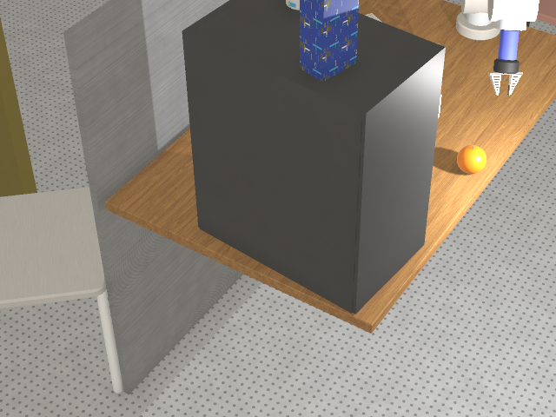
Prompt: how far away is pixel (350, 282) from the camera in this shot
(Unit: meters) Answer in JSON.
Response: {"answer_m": 2.38}

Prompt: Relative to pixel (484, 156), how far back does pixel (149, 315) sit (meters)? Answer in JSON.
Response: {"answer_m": 0.42}

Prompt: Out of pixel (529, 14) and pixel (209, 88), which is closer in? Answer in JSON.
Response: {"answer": "pixel (209, 88)"}

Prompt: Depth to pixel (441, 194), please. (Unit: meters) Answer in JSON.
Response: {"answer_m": 2.74}

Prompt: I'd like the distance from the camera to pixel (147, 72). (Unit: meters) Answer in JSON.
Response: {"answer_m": 2.71}

